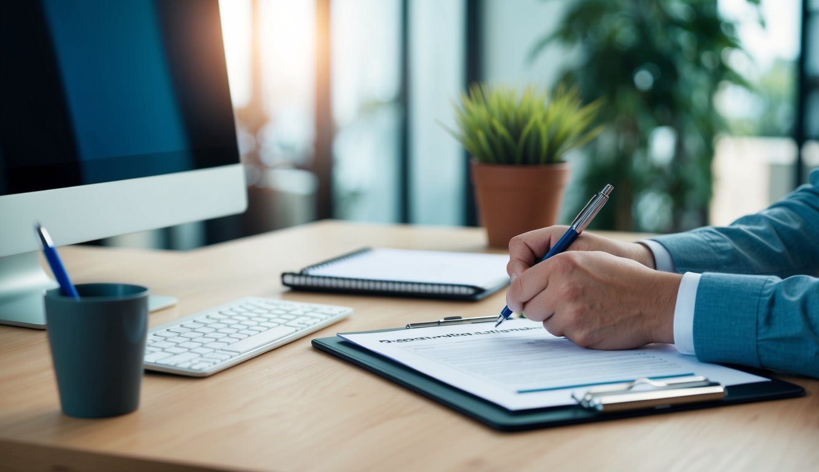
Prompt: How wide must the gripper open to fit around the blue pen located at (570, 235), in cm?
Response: 0.8 centimetres

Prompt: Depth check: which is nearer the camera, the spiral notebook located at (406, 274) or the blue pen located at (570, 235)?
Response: The blue pen

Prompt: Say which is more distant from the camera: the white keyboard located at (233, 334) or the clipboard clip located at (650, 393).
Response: The white keyboard

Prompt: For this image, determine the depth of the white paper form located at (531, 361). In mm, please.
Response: 768 millimetres

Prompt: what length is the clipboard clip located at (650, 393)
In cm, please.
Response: 8.8 centimetres

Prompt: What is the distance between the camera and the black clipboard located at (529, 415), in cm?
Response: 68.5 centimetres

